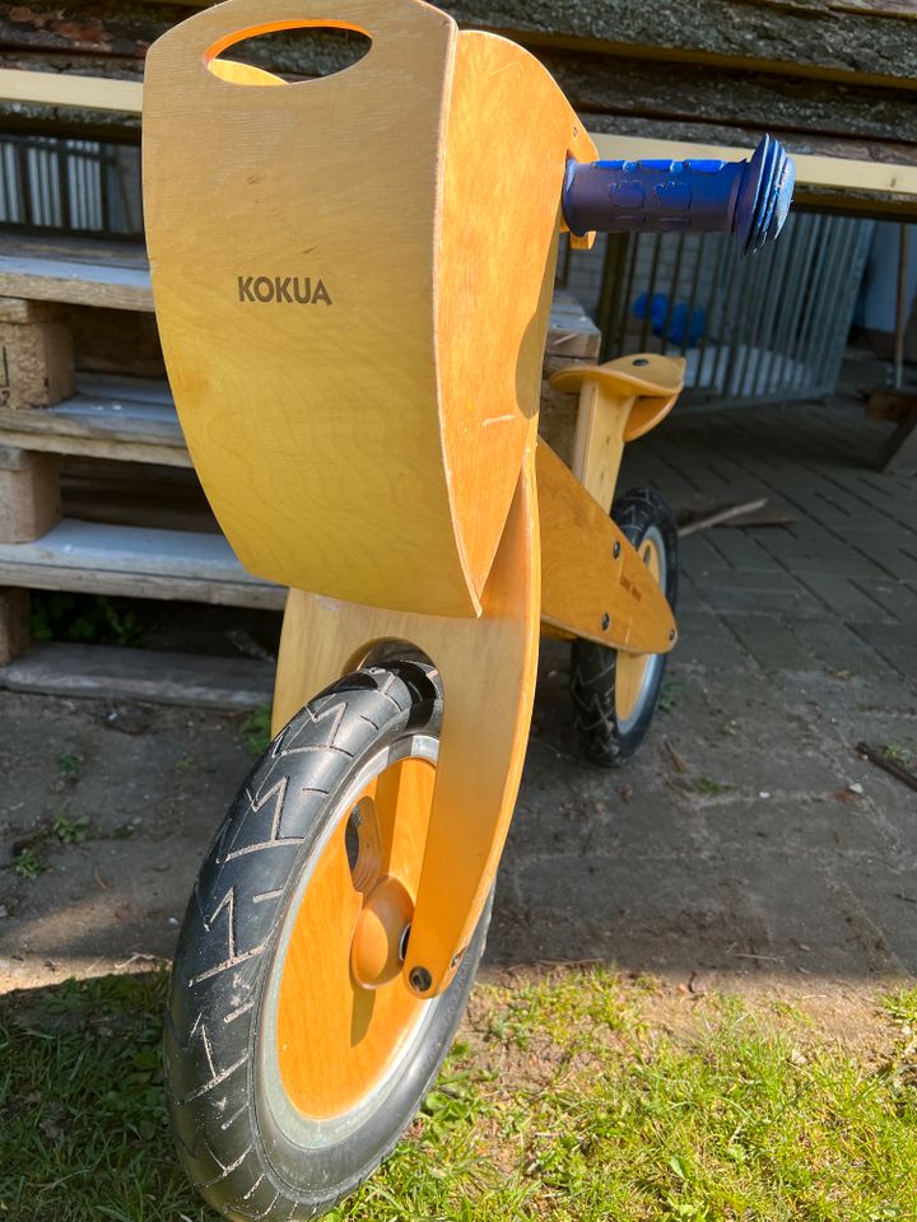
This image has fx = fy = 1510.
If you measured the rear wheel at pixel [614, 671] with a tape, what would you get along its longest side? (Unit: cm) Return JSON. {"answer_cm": 26.2}
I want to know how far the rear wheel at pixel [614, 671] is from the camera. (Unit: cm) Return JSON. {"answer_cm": 133.7}
